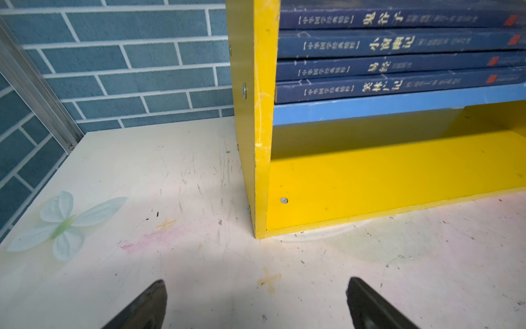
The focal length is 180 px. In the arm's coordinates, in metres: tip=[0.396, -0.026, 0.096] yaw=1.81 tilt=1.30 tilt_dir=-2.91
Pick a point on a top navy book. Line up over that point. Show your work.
Top navy book: at (304, 14)
Going straight down, the gripper lands at: (256, 323)
Offset right in the picture ~ 0.025 m
Offset up in the picture ~ 0.087 m
Picture right, in the arm's axes = (cos(yaw), sin(yaw)) = (cos(1.81), sin(1.81)) = (-0.237, 0.972)
Picture up, in the arm's axes = (-sin(yaw), cos(yaw)) = (-0.972, -0.237)
Move = offset right * picture right + offset up * picture up = 0.025 * (-0.237, 0.972) + 0.087 * (-0.972, -0.237) = (-0.090, 0.004) m
New position = tip + move = (0.396, -0.026) + (-0.090, 0.004) = (0.306, -0.022) m
Length of the move = sqrt((-0.090)**2 + 0.004**2) = 0.090 m
Lined up to begin with (within 0.02 m)? 0.090 >= 0.02, so no
